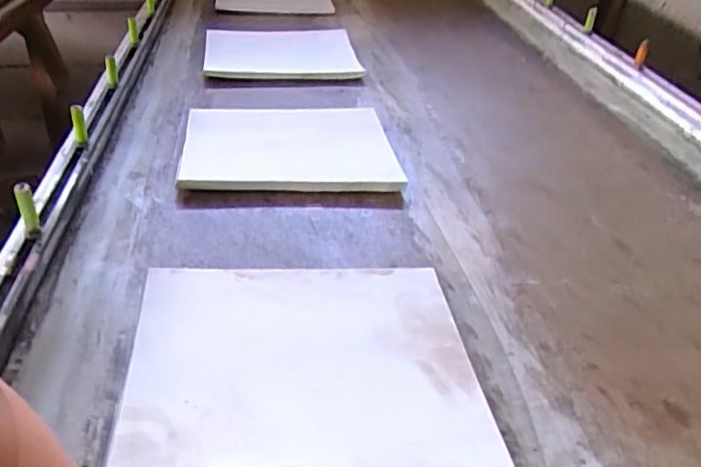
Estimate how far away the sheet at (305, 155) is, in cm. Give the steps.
Edge pixels: (176, 169), (403, 169)
Actual size: about 30.2 cm
Size in pixels = 403 - 176 = 227 px
Focal length: about 600 px
Distance = focal length * actual size / size in pixels = 600 * 30.2 / 227 = 79.8 cm
